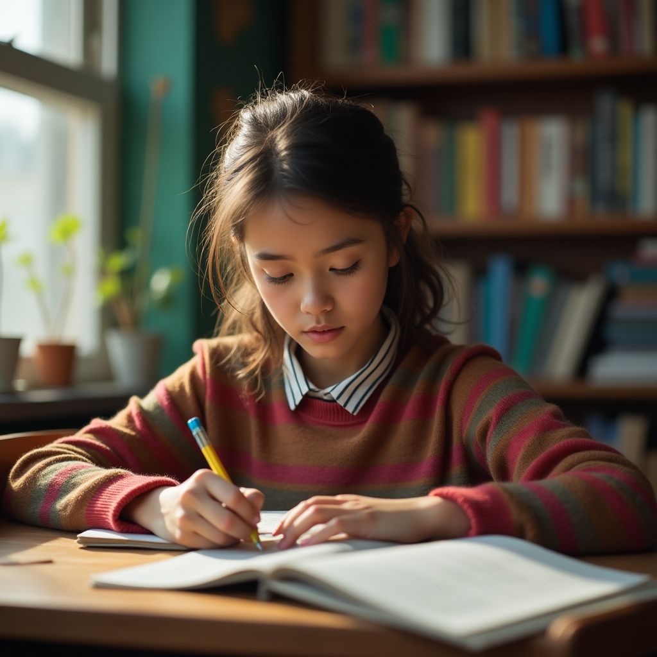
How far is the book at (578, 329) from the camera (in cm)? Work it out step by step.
Edges: (593, 275), (555, 382)
Real span ≈ 31.2 cm
Span in pixels = sqrt((593 - 555)^2 + (382 - 275)^2) = 114 px
Focal length ≈ 940 px
Distance from the camera = focal length * real span / span in pixels = 940 * 31.2 / 114 = 257.3 cm
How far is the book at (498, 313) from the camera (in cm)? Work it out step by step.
Edges: (508, 256), (503, 359)
Real span ≈ 28.9 cm
Span in pixels = sqrt((508 - 503)^2 + (359 - 256)^2) = 103 px
Distance from the camera = focal length * real span / span in pixels = 940 * 28.9 / 103 = 263.7 cm
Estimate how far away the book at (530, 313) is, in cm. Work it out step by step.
Edges: (544, 265), (521, 375)
Real span ≈ 30.9 cm
Span in pixels = sqrt((544 - 521)^2 + (375 - 265)^2) = 112 px
Distance from the camera = focal length * real span / span in pixels = 940 * 30.9 / 112 = 259.3 cm
